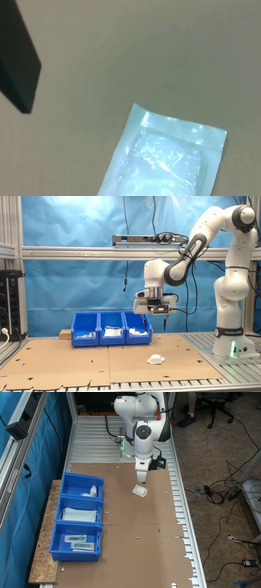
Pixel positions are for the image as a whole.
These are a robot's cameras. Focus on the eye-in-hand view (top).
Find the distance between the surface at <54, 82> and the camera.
29.7 cm
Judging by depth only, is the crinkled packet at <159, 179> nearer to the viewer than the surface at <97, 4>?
Yes
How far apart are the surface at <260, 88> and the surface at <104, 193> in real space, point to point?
14.0 cm
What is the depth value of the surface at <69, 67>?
30.3 cm
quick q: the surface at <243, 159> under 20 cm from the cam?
No
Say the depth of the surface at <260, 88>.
29.2 cm
